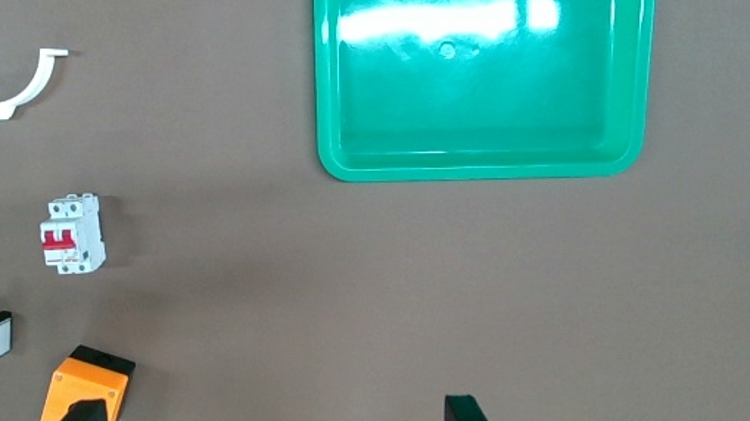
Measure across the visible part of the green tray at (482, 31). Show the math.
Physical size: about 33.1 cm
Edges: (316, 45), (650, 37)
Size in pixels = sqrt((650 - 316)^2 + (45 - 37)^2) = 334 px
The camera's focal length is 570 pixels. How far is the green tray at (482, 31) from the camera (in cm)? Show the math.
Depth = focal length * physical size / size in pixels = 570 * 33.1 / 334 = 56.5 cm
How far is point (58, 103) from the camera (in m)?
0.606
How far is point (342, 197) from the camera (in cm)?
62.1
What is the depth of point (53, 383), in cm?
60.0
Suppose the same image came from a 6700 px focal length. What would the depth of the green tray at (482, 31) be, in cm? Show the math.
Depth = focal length * physical size / size in pixels = 6700 * 33.1 / 334 = 664.0 cm
